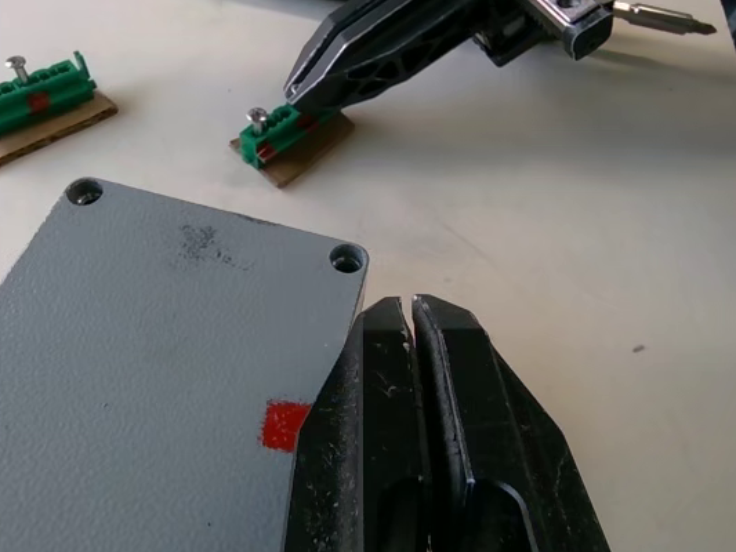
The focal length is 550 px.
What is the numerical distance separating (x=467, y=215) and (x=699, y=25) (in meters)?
0.174

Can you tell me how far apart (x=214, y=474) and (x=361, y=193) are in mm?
132

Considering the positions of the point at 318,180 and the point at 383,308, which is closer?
the point at 383,308

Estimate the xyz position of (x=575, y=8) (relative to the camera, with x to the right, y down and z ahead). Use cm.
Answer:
(6.1, -7.8, 15.8)

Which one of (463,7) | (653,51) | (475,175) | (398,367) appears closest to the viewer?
(398,367)

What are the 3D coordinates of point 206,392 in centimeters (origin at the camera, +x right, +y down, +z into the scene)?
(-3.0, 2.1, 9.9)

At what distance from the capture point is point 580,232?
204 millimetres

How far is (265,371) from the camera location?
0.103m

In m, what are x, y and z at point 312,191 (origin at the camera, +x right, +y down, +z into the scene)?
(-0.020, -0.031, 0.201)

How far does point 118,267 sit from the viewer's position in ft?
0.364

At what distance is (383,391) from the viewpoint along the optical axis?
6.9 cm

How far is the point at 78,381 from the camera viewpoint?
0.097 metres

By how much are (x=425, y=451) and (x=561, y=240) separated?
0.514ft

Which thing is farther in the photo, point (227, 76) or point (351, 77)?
point (227, 76)

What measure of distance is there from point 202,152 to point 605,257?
0.155 m

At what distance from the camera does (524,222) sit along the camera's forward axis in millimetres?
204

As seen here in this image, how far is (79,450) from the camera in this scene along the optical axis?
9.0cm

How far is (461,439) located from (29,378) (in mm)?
79

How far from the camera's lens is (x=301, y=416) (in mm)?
99

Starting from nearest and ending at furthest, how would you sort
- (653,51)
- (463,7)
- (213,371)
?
(213,371) → (463,7) → (653,51)

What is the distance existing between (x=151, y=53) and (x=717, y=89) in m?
0.264

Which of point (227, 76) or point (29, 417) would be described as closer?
point (29, 417)

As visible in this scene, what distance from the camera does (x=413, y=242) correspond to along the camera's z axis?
7.61 inches
